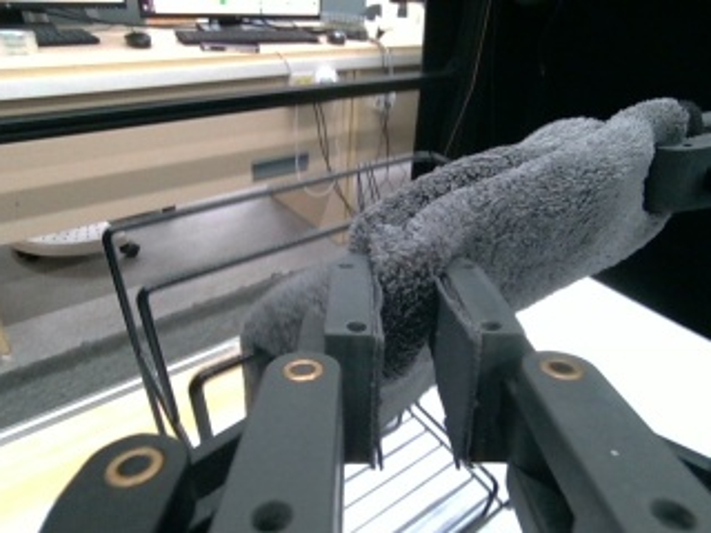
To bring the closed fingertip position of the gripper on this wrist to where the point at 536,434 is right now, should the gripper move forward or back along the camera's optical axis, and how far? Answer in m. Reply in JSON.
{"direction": "back", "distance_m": 0.051}

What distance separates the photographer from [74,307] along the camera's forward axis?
1.517 metres

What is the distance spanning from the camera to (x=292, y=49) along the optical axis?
1.479 m

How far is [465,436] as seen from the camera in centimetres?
8.0

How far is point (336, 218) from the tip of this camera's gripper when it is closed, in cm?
184.7

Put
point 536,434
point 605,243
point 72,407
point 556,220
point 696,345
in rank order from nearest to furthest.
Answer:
point 536,434 → point 556,220 → point 605,243 → point 696,345 → point 72,407

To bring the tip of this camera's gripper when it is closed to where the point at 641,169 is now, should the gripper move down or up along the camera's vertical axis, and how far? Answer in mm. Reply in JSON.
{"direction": "up", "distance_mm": 39}

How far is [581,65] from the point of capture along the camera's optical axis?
1.354 metres

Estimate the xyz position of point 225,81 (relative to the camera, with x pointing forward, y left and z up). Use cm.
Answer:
(132.7, 36.0, 51.3)

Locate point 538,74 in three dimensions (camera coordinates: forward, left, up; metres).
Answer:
(1.481, -0.563, 0.591)

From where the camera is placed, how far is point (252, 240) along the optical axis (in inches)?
76.86

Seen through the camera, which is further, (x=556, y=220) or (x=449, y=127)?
(x=449, y=127)

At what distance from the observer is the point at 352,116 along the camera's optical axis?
5.622ft

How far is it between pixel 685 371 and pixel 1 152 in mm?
1400

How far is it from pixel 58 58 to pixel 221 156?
47.9 centimetres

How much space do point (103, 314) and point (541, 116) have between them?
150.8 cm

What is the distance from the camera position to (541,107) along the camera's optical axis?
1504 mm

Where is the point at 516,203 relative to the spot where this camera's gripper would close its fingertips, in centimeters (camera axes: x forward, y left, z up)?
(2.8, -3.8, 2.6)

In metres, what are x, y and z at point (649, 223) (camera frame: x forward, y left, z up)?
(0.185, -0.113, 0.017)

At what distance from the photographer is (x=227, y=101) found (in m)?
1.030

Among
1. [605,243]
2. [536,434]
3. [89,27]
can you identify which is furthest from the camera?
[89,27]

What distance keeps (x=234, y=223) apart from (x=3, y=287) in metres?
0.847

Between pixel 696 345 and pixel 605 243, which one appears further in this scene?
pixel 696 345

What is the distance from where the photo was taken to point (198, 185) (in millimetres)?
1481

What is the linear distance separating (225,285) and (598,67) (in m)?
1.336

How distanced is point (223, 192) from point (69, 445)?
3.905 ft

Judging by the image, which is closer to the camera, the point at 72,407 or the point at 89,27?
the point at 72,407
